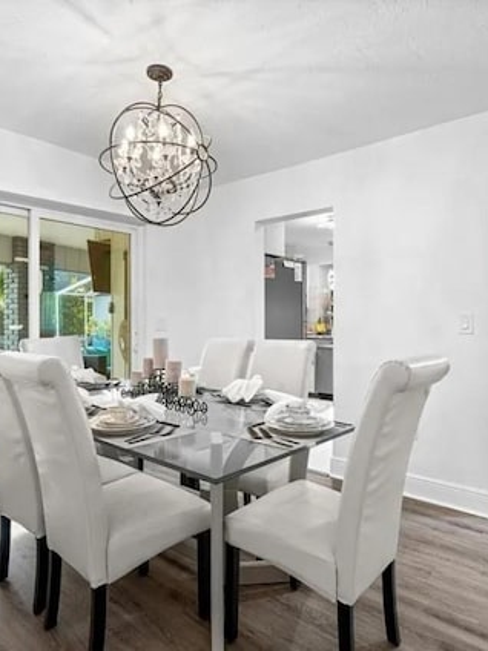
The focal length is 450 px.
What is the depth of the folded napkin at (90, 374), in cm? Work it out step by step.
Opposite edges: (69, 372), (108, 380)
True size ≈ 24.7 cm
Apparent size = sqrt((108 - 69)^2 + (380 - 372)^2) = 40 px
Depth = focal length * true size / apparent size = 450 * 24.7 / 40 = 277.9 cm
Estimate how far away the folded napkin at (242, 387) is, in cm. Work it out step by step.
Opposite edges: (221, 395), (262, 386)
True size ≈ 21.8 cm
Apparent size = sqrt((262 - 221)^2 + (395 - 386)^2) = 42 px
Depth = focal length * true size / apparent size = 450 * 21.8 / 42 = 233.6 cm
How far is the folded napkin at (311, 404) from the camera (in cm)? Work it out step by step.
Opposite edges: (264, 412), (334, 411)
True size ≈ 30.9 cm
Apparent size = sqrt((334 - 264)^2 + (412 - 411)^2) = 70 px
Depth = focal length * true size / apparent size = 450 * 30.9 / 70 = 198.6 cm
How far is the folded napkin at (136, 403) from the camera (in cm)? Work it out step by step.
Opposite edges: (89, 397), (165, 411)
True size ≈ 35.5 cm
Apparent size = sqrt((165 - 89)^2 + (411 - 397)^2) = 77 px
Depth = focal length * true size / apparent size = 450 * 35.5 / 77 = 207.5 cm
